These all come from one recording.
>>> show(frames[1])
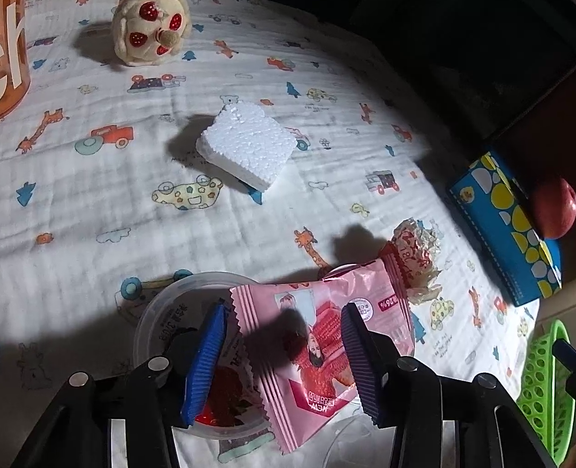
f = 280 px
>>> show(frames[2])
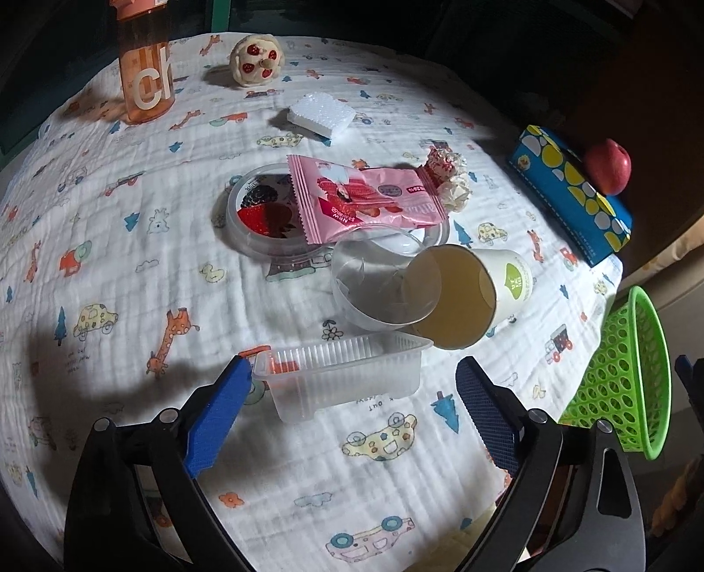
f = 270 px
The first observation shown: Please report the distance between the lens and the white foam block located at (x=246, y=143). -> about 18.7 cm
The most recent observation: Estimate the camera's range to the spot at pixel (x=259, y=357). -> about 14.4 cm
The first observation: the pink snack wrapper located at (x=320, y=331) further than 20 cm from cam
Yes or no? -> no
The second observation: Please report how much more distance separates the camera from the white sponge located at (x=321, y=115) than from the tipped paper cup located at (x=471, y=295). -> about 11.1 cm
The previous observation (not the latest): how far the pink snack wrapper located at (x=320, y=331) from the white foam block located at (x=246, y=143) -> about 13.0 cm
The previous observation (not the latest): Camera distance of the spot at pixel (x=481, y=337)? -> about 24.4 cm
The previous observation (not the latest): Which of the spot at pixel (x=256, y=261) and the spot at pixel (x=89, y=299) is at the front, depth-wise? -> the spot at pixel (x=89, y=299)
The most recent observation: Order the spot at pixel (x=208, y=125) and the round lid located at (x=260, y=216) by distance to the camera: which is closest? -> the round lid located at (x=260, y=216)
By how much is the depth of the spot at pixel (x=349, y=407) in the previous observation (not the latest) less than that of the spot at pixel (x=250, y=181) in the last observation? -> 3.7 cm
